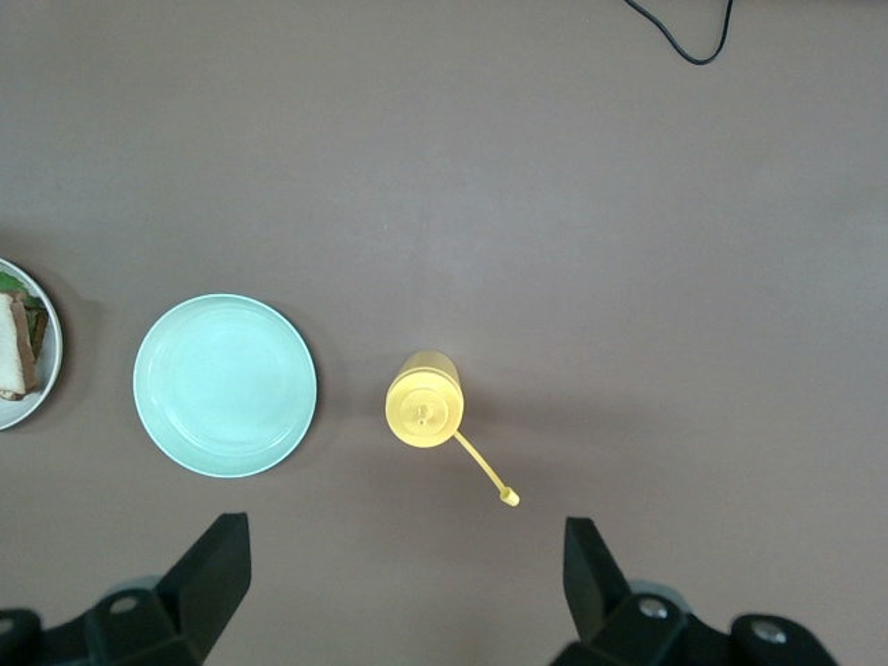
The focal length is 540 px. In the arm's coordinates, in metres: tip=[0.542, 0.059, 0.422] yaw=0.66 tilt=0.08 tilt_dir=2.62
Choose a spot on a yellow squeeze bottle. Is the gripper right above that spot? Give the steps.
Yellow squeeze bottle: at (423, 401)
Spot straight below the gripper: (440, 397)
Offset right in the picture ≈ -0.014 m
Offset up in the picture ≈ -0.003 m
Picture right, in the arm's axes = (cos(yaw), sin(yaw)) = (cos(0.66), sin(0.66)) = (0.790, 0.613)
Picture up, in the arm's axes = (-sin(yaw), cos(yaw)) = (-0.613, 0.790)
Move = offset right × picture right + offset up × picture up = -0.014 × (0.790, 0.613) + (-0.003) × (-0.613, 0.790) = (-0.009, -0.011) m
Goal = tip + move = (0.542, 0.059) + (-0.009, -0.011) = (0.533, 0.048) m
Length of the move = √((-0.009)² + (-0.011)²) = 0.014 m
Lined up (within 0.02 m)? 0.014 < 0.02, so yes
